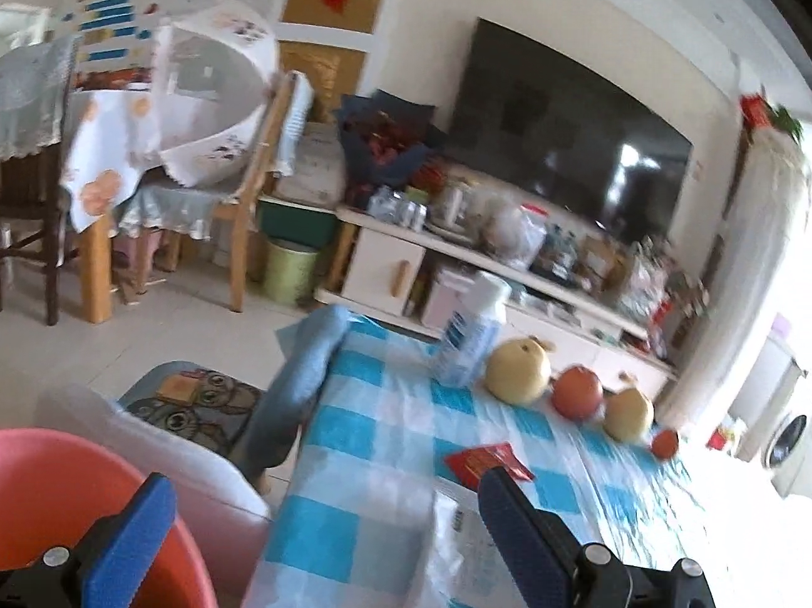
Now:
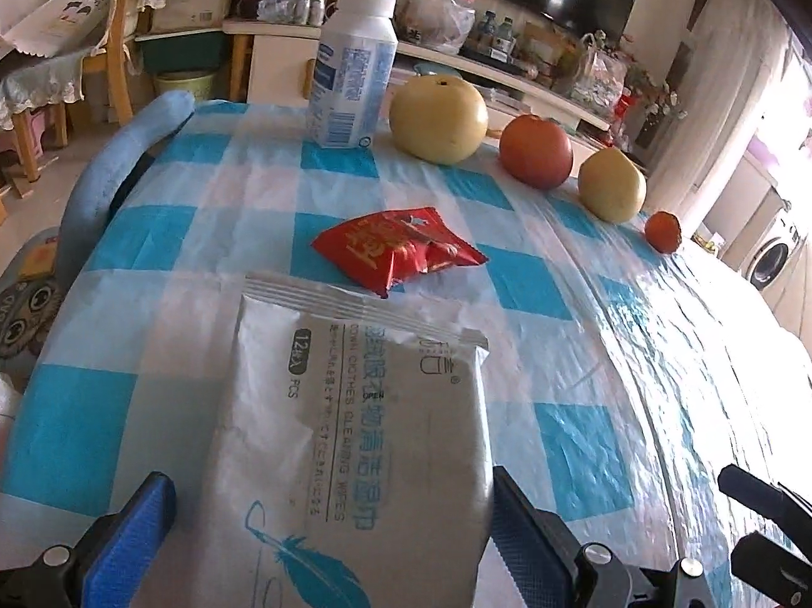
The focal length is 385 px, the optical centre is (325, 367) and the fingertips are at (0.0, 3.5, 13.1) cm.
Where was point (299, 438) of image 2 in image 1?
[458, 558]
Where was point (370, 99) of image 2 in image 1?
[480, 358]
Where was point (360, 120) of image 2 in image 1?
[470, 372]
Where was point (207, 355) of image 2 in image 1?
[396, 513]
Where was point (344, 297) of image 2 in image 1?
[471, 495]
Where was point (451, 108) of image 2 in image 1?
[527, 369]
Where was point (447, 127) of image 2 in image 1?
[522, 382]
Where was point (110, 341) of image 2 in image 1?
[340, 493]
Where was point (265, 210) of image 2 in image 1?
[417, 432]
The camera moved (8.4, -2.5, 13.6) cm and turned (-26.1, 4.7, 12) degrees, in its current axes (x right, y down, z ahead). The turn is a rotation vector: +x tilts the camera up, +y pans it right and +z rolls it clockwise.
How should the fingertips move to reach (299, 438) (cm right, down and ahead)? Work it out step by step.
In image 1: (458, 558)
Lens distortion: too large to triangulate
Estimated depth ≈ 11.3 cm
Right of the camera = (x − centre x) × depth ÷ focal length = (299 − 325) × 11.3 ÷ 385 = -0.8 cm
Down from the camera = (y − centre y) × depth ÷ focal length = (438 − 367) × 11.3 ÷ 385 = 2.1 cm
From the fingertips = (right, down, depth) − fingertips = (-0.8, 2.1, 11.3) − (0.0, 3.5, 13.1) = (-0.8, -1.4, -1.8) cm
Would closing now pinch that exact spot? maybe
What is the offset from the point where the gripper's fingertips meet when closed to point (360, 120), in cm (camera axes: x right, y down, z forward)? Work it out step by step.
In image 1: (470, 372)
Lens distortion: too large to triangulate
Estimated depth ≈ 24.5 cm
Right of the camera ≈ 2.7 cm
Down from the camera ≈ -18.6 cm
From the fingertips = (right, down, depth) − fingertips = (2.7, -18.6, 24.5) − (0.0, 3.5, 13.1) = (2.7, -22.1, 11.4) cm
Would closing now pinch that exact spot? no
